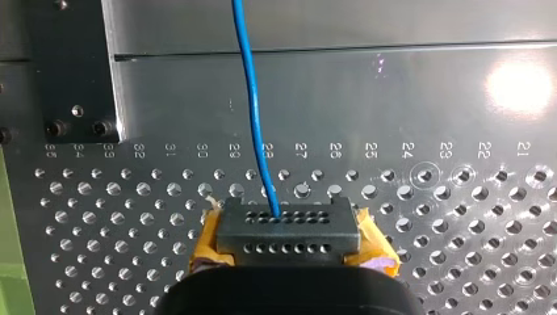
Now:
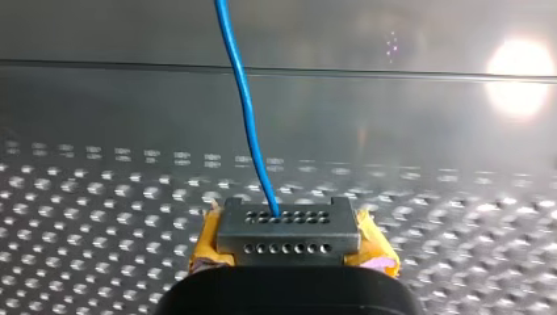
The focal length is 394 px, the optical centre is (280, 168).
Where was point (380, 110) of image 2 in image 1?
out of view
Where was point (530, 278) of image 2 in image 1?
out of view
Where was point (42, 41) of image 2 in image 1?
[285, 25]
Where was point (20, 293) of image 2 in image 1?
out of view
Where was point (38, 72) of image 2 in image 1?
[275, 62]
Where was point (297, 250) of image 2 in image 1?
moved
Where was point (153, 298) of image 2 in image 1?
hidden
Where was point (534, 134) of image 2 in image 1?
out of view
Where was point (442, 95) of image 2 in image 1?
out of view
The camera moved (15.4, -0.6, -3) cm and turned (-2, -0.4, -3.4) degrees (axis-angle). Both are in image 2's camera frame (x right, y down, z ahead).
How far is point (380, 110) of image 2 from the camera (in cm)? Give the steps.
Match in image 1: out of view, so can't triangulate
Depth ≈ 22.2 cm
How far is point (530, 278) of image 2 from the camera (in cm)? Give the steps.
Match in image 1: out of view, so can't triangulate
Depth ≈ 23.6 cm
